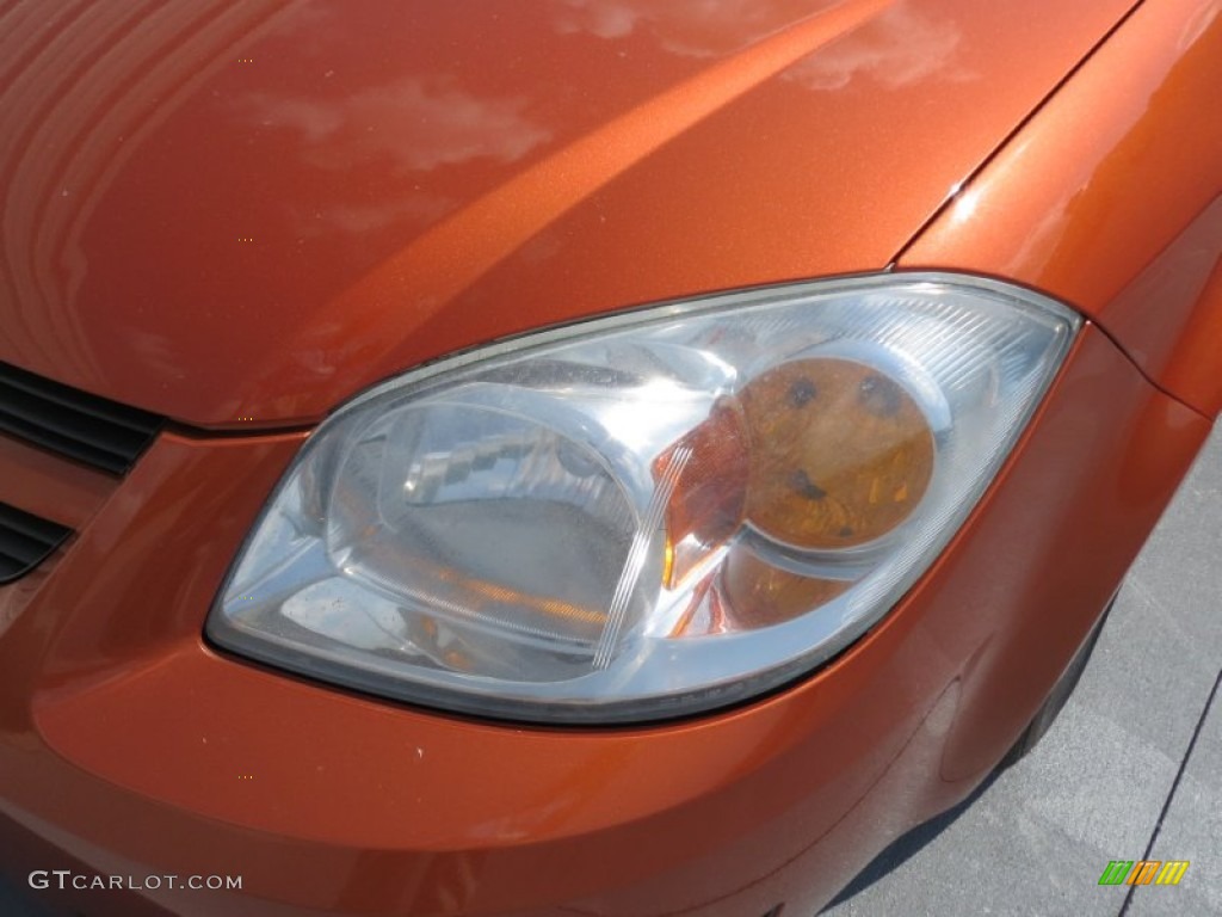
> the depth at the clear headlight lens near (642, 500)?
~97.8 centimetres.
